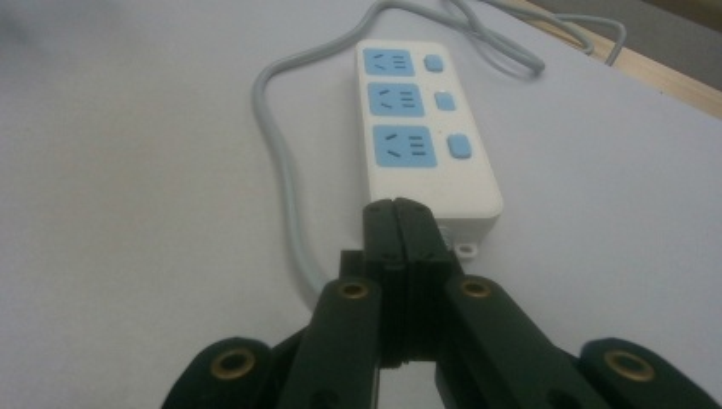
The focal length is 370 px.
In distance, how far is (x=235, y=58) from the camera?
29.7 cm

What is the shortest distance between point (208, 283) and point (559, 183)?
0.733 feet

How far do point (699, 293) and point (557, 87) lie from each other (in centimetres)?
18.3

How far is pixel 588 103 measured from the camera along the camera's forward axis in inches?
11.81

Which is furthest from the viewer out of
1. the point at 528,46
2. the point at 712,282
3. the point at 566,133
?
the point at 528,46

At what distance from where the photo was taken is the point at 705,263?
0.710ft

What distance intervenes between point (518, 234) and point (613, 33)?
1.140ft

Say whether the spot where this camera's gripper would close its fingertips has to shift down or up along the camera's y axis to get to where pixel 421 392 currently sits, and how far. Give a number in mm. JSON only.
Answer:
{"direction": "down", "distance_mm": 75}

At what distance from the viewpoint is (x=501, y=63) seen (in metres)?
0.32

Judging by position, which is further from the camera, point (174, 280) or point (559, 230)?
point (559, 230)

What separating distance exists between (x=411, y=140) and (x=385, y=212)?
116mm

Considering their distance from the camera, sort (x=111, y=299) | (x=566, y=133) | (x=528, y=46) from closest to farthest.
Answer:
(x=111, y=299) → (x=566, y=133) → (x=528, y=46)

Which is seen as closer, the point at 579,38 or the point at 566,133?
the point at 566,133

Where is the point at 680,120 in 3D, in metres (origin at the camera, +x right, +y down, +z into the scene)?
(0.260, -0.069, 0.297)

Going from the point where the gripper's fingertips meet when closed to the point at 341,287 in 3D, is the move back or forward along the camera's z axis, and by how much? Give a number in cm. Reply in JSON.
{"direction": "back", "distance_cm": 3.9}

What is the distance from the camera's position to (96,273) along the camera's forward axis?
0.18 metres

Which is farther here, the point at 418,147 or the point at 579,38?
the point at 579,38

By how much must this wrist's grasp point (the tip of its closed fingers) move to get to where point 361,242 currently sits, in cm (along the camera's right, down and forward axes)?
(-0.8, 1.2, 9.3)

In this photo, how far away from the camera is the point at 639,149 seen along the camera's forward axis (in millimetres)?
271

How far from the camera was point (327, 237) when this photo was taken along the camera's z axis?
0.676 feet

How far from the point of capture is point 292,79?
0.29 m

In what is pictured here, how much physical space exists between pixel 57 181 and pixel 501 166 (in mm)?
275

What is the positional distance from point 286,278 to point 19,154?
0.18 m

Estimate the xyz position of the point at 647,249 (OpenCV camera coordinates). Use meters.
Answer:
(0.172, 0.026, 0.218)

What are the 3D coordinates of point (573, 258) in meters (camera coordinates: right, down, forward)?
(0.122, 0.030, 0.211)

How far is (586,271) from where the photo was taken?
206mm

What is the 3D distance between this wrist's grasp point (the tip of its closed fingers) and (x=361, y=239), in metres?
0.10
